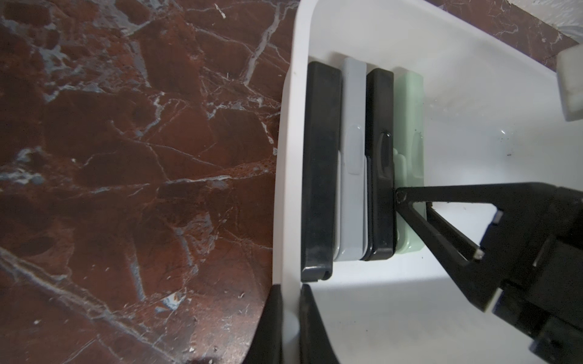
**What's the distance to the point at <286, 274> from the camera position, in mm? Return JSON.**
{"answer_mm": 82}

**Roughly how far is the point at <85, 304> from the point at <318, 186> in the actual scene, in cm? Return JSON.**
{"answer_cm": 15.3}

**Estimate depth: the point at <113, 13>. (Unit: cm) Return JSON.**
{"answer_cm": 13.6}

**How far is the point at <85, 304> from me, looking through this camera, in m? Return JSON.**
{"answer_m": 0.118}

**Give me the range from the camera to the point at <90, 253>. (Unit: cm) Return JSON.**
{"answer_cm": 12.1}

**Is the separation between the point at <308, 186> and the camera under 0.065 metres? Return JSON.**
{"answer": false}

